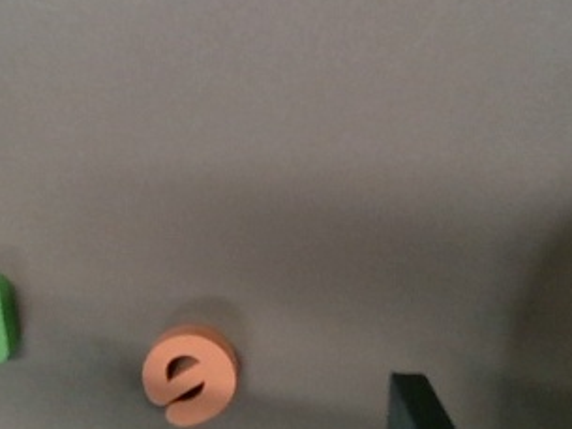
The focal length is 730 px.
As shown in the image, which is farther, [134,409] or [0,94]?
[134,409]

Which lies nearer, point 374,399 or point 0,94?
point 0,94

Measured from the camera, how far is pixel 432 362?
0.211 m

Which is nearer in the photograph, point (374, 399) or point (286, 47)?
point (286, 47)

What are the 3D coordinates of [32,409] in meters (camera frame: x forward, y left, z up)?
(0.214, 0.074, -0.057)

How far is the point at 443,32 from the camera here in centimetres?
18.9

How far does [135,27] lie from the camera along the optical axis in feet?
0.615

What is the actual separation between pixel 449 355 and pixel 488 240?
3.4 centimetres

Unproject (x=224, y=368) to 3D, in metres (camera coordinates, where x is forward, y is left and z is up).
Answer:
(0.204, 0.017, -0.041)

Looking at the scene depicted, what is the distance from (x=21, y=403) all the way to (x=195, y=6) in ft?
0.411

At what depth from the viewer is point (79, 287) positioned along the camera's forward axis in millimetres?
205

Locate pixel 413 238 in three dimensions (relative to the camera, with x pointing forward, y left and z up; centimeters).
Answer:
(20.3, -3.4, -0.6)

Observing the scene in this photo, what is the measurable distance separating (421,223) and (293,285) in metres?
0.039

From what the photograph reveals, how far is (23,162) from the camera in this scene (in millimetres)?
196

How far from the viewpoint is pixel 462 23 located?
0.619 feet

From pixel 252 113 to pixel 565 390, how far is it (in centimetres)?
11.5

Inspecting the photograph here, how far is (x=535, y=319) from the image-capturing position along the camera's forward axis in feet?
0.682

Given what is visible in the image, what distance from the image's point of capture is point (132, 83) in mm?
191

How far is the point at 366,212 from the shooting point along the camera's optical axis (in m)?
0.201

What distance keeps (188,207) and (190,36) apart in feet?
0.153

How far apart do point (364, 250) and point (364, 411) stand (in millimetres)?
47
